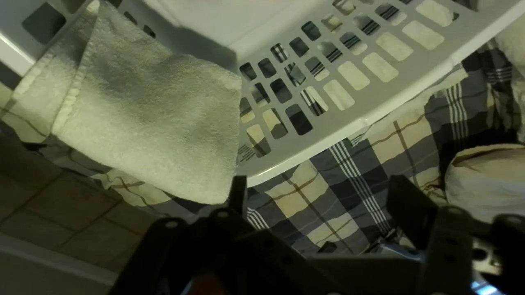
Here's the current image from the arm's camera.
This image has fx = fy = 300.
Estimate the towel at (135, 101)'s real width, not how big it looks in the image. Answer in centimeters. Roughly 22.0 centimeters
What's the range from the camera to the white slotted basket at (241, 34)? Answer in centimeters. Roughly 51.0 centimeters
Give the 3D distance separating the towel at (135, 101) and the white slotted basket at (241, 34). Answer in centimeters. Roughly 27.1 centimeters
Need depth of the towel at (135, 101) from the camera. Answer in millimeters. Roughly 301 millimeters
